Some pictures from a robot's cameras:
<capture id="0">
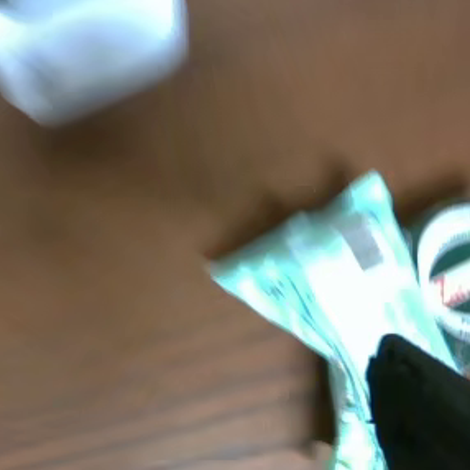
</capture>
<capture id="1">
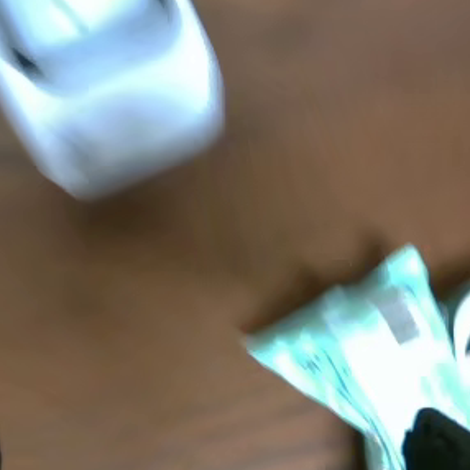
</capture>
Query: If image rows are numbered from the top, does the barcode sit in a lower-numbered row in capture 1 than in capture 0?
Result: no
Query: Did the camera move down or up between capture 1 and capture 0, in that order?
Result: down
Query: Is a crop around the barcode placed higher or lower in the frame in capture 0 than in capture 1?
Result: higher
